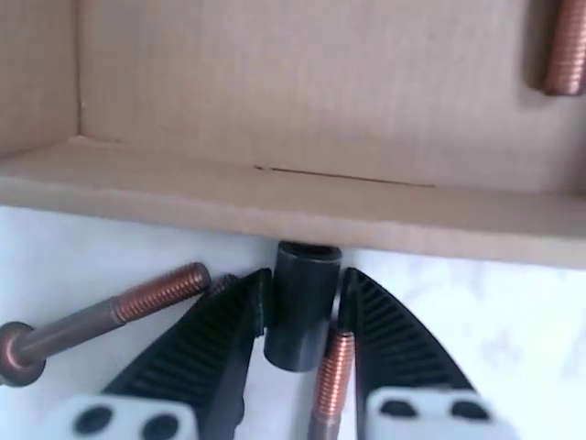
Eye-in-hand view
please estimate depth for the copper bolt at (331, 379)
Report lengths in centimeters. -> 12.4 cm
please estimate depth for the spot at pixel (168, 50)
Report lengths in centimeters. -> 10.6 cm
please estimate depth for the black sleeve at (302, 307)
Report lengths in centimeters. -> 11.4 cm
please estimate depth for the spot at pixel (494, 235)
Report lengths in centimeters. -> 6.8 cm
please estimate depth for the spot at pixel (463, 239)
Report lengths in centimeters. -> 6.8 cm
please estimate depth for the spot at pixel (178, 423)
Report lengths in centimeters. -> 7.3 cm
